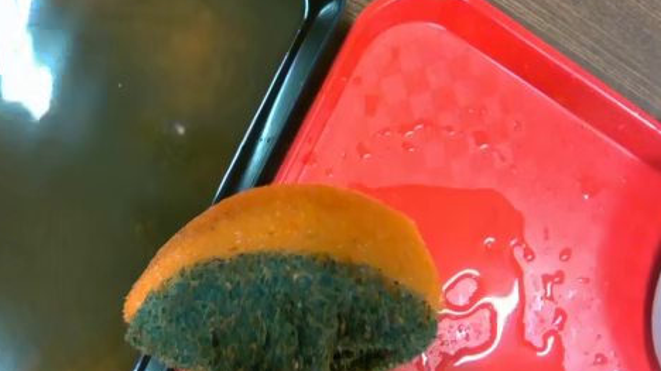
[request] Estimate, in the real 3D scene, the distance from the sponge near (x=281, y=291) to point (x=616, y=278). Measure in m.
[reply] Best guess: 0.272 metres.
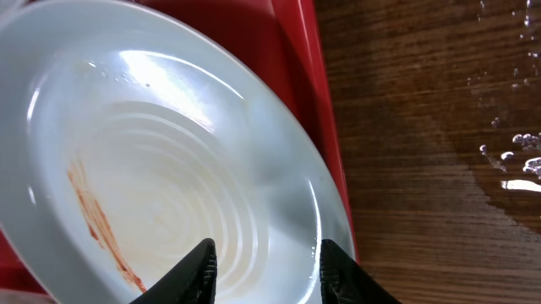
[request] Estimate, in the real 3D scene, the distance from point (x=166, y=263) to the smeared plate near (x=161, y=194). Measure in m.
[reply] Best guess: 0.044 metres.
